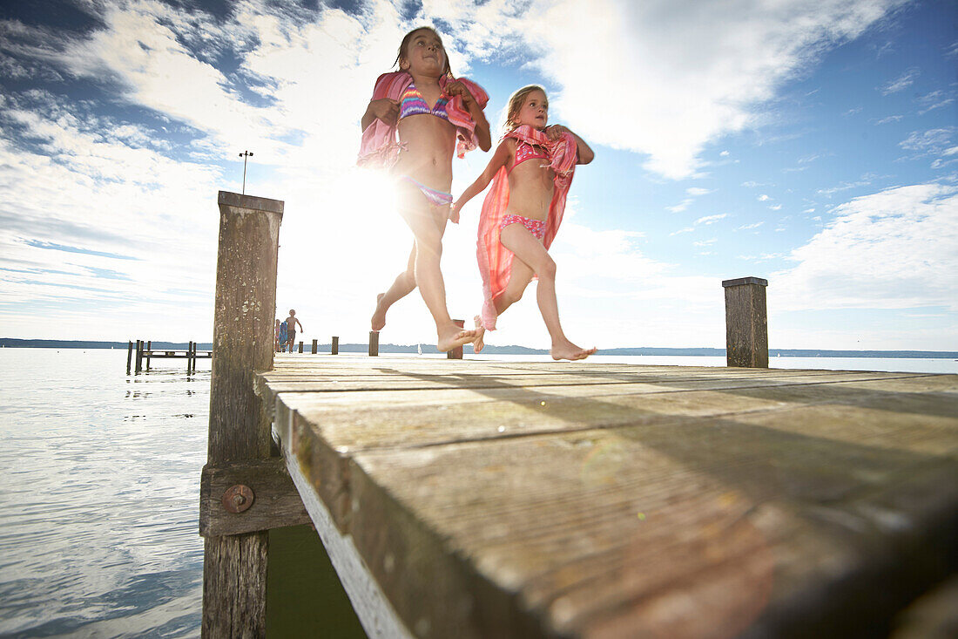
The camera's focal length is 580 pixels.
<question>Let me know the depth of the wooden post at (240, 402).
(A) 1.38 m
(B) 0.93 m
(C) 2.05 m</question>
<answer>A</answer>
<question>Need depth of the weathered wooden plank at (265, 498) from the camera.
(A) 1.38 m
(B) 2.74 m
(C) 10.80 m
(D) 5.45 m</question>
<answer>A</answer>
<question>Tell me by how much the wooden piling at (746, 322) is farther from the camera than the running girl at (424, 162).
(A) 0.34 m
(B) 0.16 m</question>
<answer>A</answer>
<question>Estimate how far from the lens the orange striped towel at (499, 209) is.
(A) 1.25 m
(B) 2.44 m
(C) 4.75 m
(D) 0.64 m</question>
<answer>B</answer>
<question>Is the spot at pixel (434, 112) out past 1.6 m from the camera?
(A) Yes
(B) No</question>
<answer>A</answer>
<question>The spot at pixel (752, 289) — depth?
(A) 2.38 m
(B) 4.91 m
(C) 20.95 m
(D) 10.15 m</question>
<answer>A</answer>
